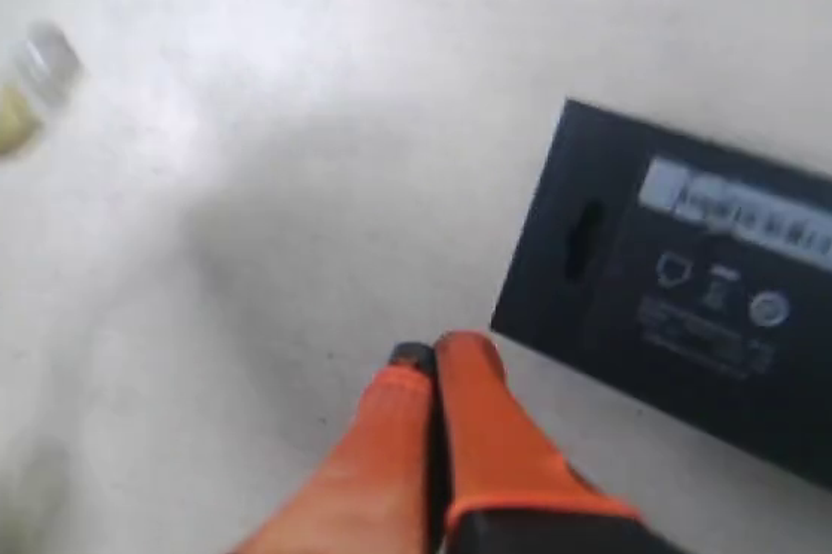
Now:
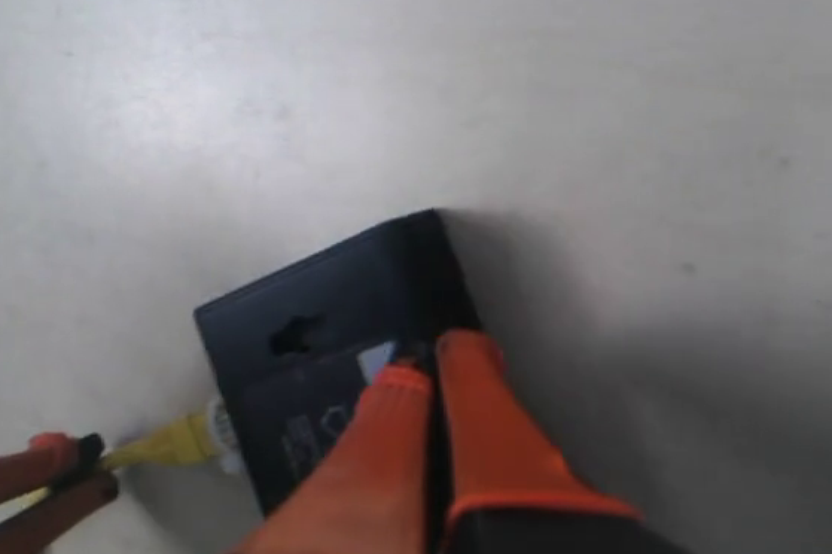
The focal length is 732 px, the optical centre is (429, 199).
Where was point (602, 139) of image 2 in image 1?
out of view
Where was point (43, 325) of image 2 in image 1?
[299, 245]
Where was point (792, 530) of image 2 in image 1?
out of view
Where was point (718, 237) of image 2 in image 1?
out of view
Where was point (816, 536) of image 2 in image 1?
out of view
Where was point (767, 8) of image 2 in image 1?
out of view
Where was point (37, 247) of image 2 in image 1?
[304, 165]
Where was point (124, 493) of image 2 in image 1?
hidden
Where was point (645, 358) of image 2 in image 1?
out of view
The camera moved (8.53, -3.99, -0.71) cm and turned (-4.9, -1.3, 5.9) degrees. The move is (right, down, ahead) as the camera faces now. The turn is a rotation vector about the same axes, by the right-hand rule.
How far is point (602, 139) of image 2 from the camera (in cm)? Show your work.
Same point in image 1: out of view, so can't triangulate
Depth by eye ≈ 14.8 cm
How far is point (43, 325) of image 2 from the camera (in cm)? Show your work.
Same point in image 1: (299, 245)
Lens distortion: small
Without the rotation = (299, 245) rotated by (4.9, 1.3, -5.9) degrees = (319, 195)
Parallax in x = 319 − 43 = 276 px
Pixels from centre = 319 − 429 = -110 px
Depth = (focal length × move right − pixels from centre × move ahead) ÷ parallax = (732 × 8.53 − (-110) × (-0.71)) ÷ 276 = (6243.96 − 78.1) ÷ 276 = 6165.86 ÷ 276 = 22.3 cm
